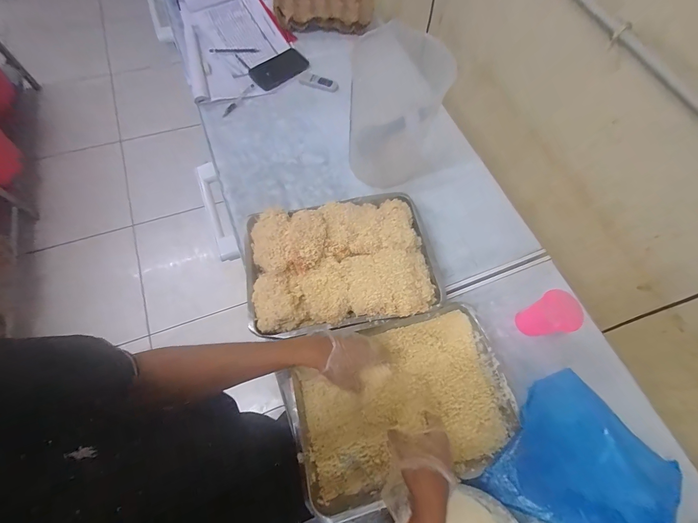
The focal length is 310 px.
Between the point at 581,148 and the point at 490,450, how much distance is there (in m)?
0.767

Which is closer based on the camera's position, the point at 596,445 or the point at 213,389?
the point at 213,389

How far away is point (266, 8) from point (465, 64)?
73.7 centimetres

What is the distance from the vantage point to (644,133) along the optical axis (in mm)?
689

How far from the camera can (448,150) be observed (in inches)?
33.35

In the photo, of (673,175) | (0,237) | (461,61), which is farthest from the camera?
(0,237)

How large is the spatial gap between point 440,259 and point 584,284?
513 mm

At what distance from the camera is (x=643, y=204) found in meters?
0.725

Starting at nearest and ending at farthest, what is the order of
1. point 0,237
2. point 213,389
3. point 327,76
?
point 213,389 → point 327,76 → point 0,237

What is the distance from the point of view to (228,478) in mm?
480

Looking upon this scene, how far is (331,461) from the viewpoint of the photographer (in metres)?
0.534

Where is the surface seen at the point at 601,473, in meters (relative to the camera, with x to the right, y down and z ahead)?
(0.403, 0.339, 0.496)

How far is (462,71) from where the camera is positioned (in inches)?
47.66

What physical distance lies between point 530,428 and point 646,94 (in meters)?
0.732

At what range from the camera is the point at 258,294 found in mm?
594

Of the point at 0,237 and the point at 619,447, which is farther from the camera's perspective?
the point at 0,237

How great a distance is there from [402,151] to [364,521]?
71.7 centimetres

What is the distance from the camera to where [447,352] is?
0.613 metres

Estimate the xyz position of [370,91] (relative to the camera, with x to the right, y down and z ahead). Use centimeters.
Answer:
(4.7, -38.1, 69.6)

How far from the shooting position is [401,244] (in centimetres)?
63.3

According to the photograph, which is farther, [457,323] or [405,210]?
[405,210]

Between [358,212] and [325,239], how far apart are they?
0.095 meters

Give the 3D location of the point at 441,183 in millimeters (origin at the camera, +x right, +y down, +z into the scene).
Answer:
(241, -204, 812)
